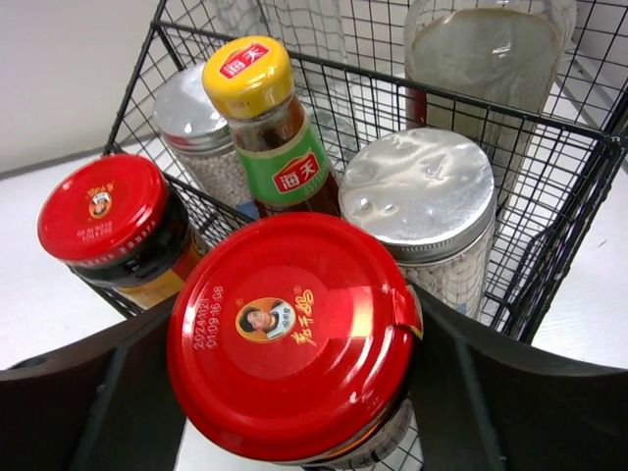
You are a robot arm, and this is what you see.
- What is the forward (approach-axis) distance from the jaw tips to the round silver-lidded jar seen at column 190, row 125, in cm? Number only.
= 8.2
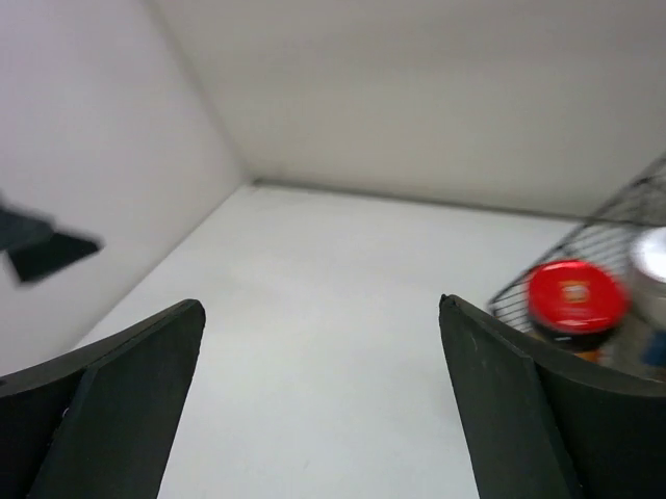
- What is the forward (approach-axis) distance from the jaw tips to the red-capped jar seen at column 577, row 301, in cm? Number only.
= 7.8
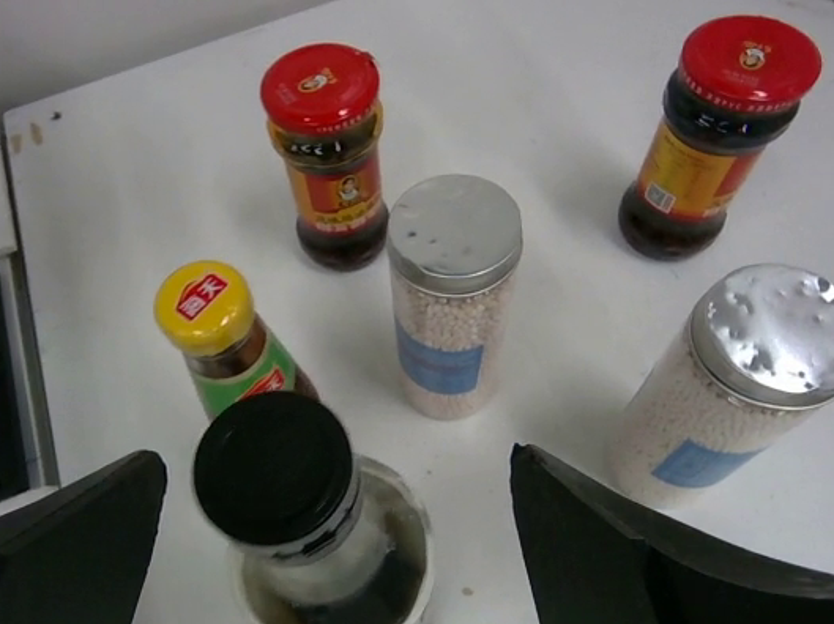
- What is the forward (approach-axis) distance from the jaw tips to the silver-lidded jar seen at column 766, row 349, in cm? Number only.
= 7.0
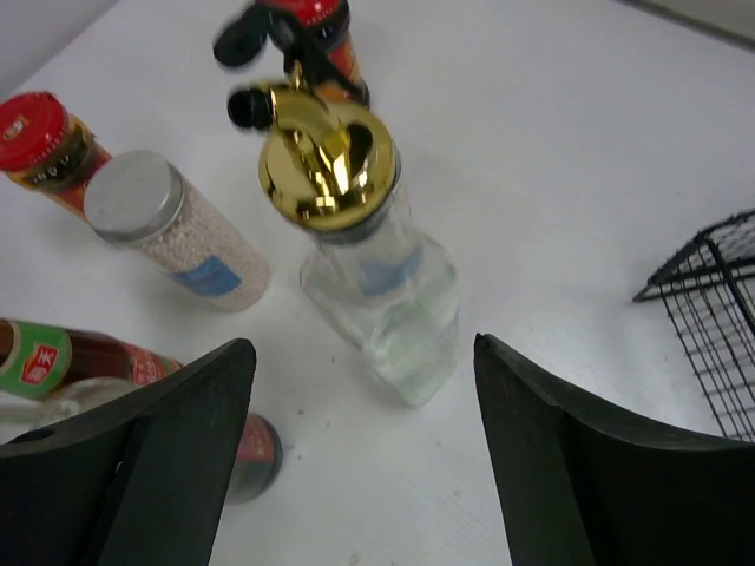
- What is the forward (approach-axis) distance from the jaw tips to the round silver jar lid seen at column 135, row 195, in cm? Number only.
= 13.2
